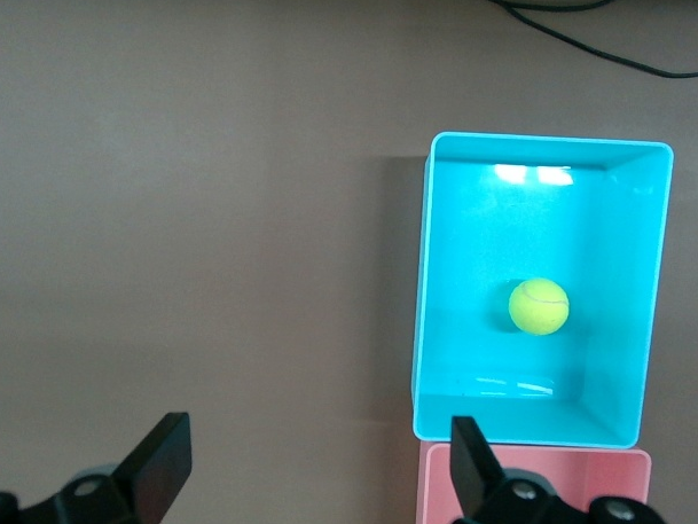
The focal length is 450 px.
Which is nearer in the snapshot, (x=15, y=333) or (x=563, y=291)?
(x=563, y=291)

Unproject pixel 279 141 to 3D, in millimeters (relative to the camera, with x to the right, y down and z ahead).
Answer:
(-85, -146, 538)

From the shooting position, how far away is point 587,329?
0.56 m

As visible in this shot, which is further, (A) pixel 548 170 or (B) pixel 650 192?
(A) pixel 548 170

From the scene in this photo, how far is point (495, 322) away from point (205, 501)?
0.44 meters

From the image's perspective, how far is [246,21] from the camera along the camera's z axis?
526 mm

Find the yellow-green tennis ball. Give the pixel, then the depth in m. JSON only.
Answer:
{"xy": [540, 306], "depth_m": 0.492}

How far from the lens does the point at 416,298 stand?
0.55m

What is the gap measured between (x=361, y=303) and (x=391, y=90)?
0.856ft

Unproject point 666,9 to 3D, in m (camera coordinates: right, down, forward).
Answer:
(0.374, -0.298, 0.517)

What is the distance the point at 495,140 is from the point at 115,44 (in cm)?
45.8

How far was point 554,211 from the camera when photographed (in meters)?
0.54

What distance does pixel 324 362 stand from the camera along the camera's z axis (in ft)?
1.84

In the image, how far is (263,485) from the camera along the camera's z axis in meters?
0.58

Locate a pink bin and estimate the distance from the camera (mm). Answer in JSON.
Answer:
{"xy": [603, 471], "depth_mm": 536}

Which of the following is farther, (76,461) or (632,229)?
(76,461)

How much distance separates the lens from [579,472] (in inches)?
22.33

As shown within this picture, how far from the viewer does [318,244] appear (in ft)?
1.80

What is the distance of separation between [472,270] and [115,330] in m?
0.46

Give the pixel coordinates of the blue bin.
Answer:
(421, 288)
